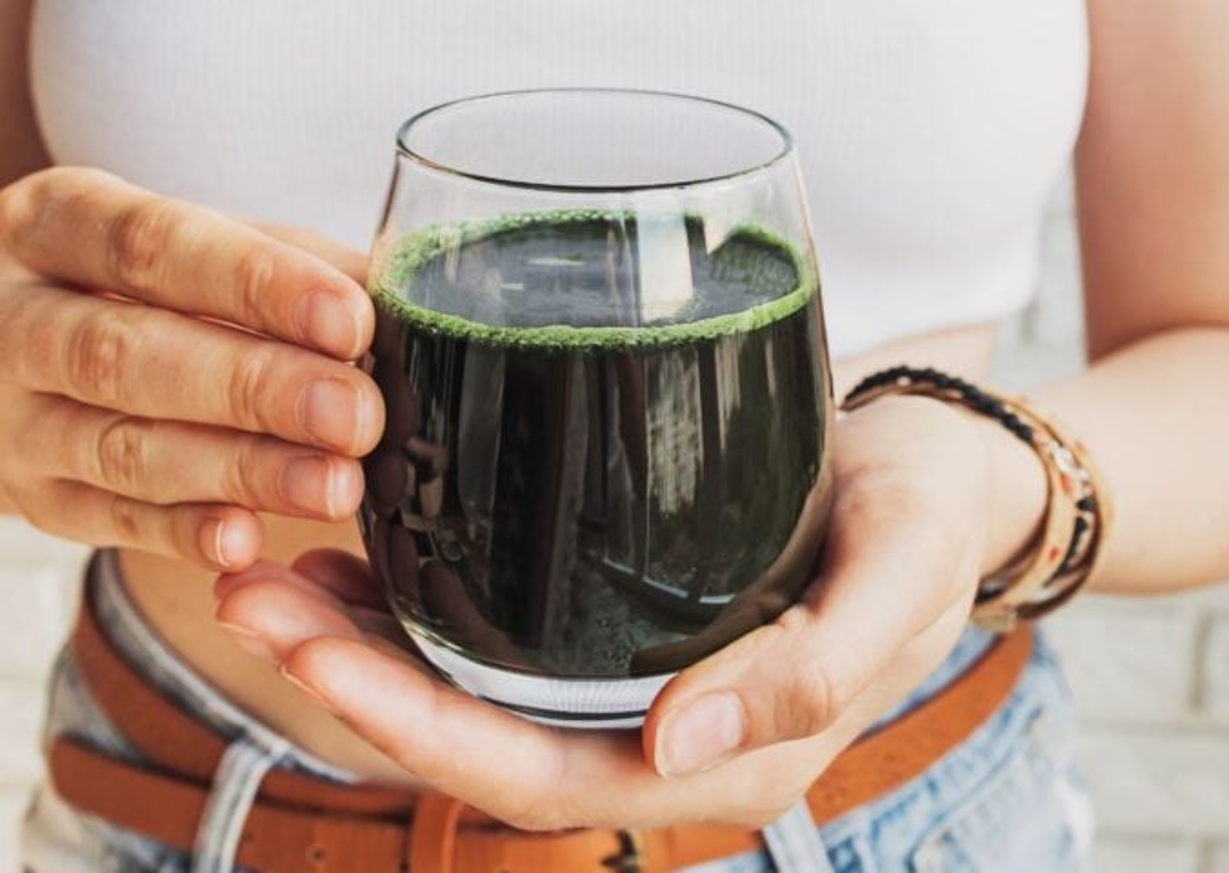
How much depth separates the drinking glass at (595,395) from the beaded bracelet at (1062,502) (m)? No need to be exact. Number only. 0.12
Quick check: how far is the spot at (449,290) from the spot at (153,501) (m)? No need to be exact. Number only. 0.08
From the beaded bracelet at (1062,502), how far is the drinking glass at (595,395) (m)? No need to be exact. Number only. 0.16
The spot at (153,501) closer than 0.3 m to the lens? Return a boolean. false
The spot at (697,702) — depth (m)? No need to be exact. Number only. 0.36
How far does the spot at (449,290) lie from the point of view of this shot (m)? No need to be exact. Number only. 0.36
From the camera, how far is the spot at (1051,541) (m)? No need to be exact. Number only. 0.47
